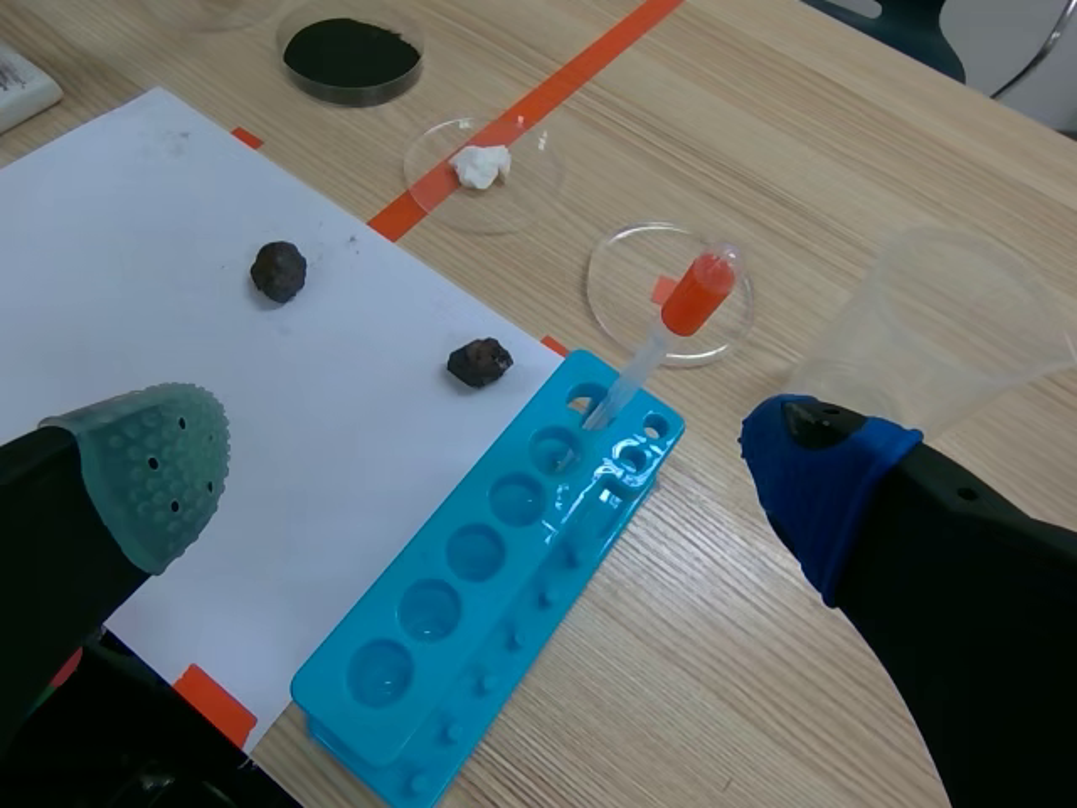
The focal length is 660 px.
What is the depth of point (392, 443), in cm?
30.0
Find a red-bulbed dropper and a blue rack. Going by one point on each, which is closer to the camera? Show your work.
Red-bulbed dropper: at (673, 329), depth ≈ 18.1 cm
Blue rack: at (490, 640), depth ≈ 20.8 cm
Compare the depths: 18.1 < 20.8
Answer: red-bulbed dropper
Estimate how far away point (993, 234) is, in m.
0.409
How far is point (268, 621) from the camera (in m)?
0.260
